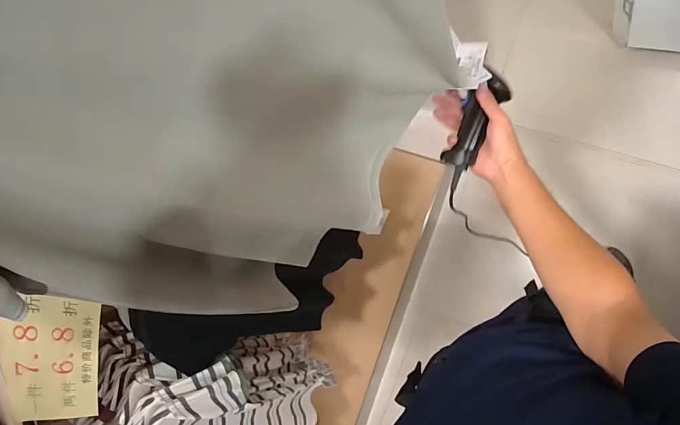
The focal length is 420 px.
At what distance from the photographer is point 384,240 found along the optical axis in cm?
154.8

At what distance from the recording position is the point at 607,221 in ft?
4.020

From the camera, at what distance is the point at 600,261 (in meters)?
0.372

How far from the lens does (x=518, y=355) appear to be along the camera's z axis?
0.388 metres

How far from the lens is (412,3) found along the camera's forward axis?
28.6 centimetres

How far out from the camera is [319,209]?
0.474 metres

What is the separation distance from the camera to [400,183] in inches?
67.65

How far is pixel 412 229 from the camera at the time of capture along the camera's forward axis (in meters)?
1.572

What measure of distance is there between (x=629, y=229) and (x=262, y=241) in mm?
1289

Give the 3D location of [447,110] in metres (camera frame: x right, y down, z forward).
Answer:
(0.154, -0.147, 0.572)

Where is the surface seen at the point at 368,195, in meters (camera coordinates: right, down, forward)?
(0.034, -0.021, 0.500)

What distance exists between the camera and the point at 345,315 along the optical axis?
5.454 ft

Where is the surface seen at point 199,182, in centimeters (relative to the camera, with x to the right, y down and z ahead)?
(-11.0, -1.9, 30.8)
